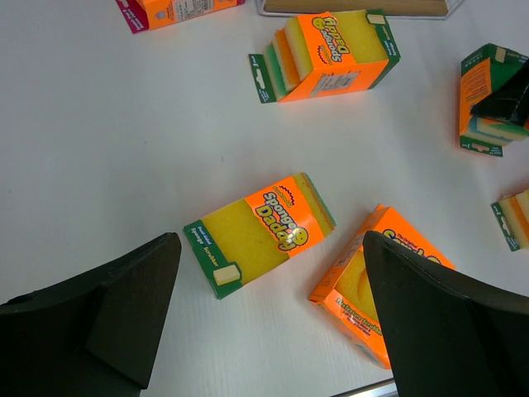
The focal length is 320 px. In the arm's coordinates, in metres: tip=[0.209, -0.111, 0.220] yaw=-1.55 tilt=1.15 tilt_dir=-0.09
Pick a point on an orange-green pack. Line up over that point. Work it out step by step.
Orange-green pack: at (245, 239)
Where the gripper would land: (235, 261)
Offset right in the picture ≈ 0.008 m
Offset up in the picture ≈ 0.020 m
Picture right, in the arm's axes = (cos(yaw), sin(yaw)) = (cos(-1.55), sin(-1.55)) = (0.021, -1.000)
Picture up, in the arm's axes = (-sin(yaw), cos(yaw)) = (1.000, 0.021)
Move = offset right * picture right + offset up * picture up = 0.008 * (0.021, -1.000) + 0.020 * (1.000, 0.021) = (0.020, -0.008) m
New position = tip + move = (0.209, -0.111) + (0.020, -0.008) = (0.229, -0.119) m
Length of the move = sqrt(0.020^2 + (-0.008)^2) = 0.022 m
Lined up to begin with (within 0.02 m)? 0.022 >= 0.02, so no
